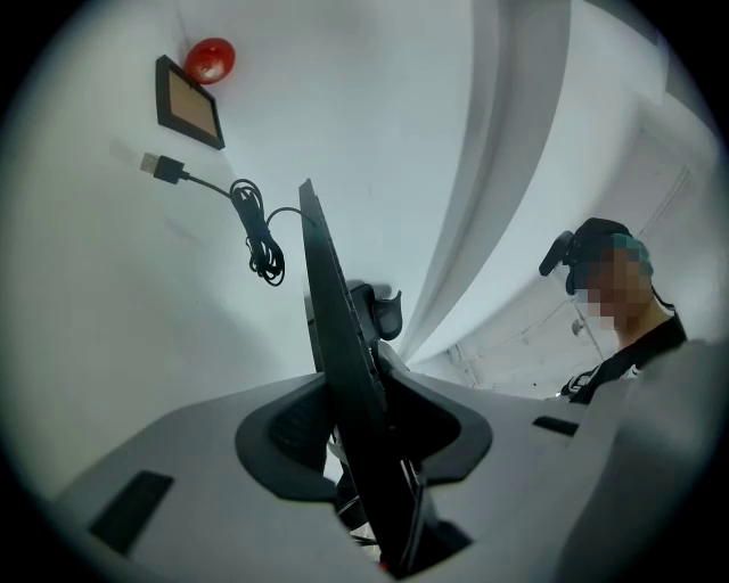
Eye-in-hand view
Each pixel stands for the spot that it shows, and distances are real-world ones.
A straight line from the spot at pixel (355,170) to the spot at pixel (409,281) would be 56 centimeters long.
A straight line from the spot at pixel (386,305) to the spot at pixel (443,216) would be 48 centimeters long.
A straight line from the spot at pixel (451,271) to the spot at pixel (338,181) would be 71 centimeters long.
Along the camera's viewing axis, the spot at pixel (386,305) is 84 centimeters out.
From the lens, the spot at pixel (443,216) is about 53 centimeters away.
The image puts the spot at pixel (355,170) at a depth of 35 centimeters.
